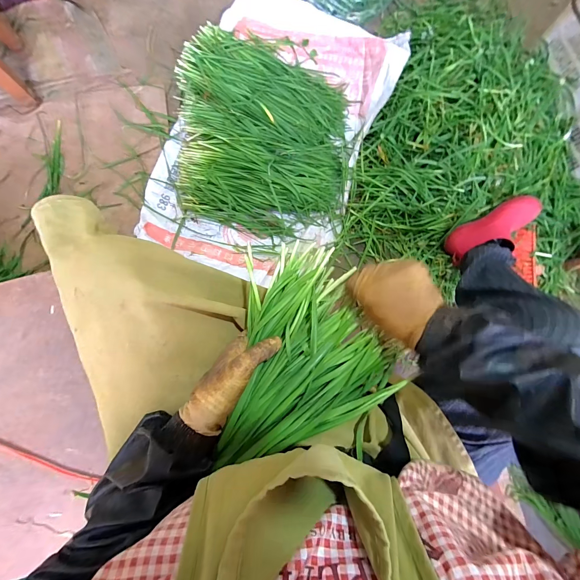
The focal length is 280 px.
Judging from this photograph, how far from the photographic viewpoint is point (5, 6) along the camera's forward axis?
2.601 ft

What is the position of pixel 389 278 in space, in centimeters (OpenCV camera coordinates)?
(11.2, -1.3, 31.9)

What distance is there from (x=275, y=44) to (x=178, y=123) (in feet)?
1.348

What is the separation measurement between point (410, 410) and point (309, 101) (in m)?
0.798

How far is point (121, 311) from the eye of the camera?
296mm

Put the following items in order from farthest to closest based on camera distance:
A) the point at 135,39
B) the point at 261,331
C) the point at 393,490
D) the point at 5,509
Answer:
the point at 135,39, the point at 5,509, the point at 261,331, the point at 393,490

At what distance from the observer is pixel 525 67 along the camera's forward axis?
0.740 m

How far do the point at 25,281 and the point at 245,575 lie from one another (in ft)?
1.587

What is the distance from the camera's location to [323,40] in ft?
2.898

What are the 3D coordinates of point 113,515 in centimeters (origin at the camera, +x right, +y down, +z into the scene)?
(-16.4, 20.9, 26.4)

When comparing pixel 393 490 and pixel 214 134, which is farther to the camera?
pixel 214 134

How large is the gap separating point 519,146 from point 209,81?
0.764 meters

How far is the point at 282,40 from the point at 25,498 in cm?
122.4

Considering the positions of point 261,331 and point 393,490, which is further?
point 261,331

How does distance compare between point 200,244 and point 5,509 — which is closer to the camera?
point 5,509

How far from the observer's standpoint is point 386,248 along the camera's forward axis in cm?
81.8

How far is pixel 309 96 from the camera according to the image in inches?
30.86

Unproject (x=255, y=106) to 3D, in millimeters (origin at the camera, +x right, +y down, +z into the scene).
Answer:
(-90, -479, 743)

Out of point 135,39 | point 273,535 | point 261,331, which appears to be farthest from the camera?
point 135,39

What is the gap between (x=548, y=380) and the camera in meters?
0.239

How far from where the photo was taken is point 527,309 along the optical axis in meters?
0.457

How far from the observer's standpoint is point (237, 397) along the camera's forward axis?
0.300m

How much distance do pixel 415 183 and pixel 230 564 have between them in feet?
2.695
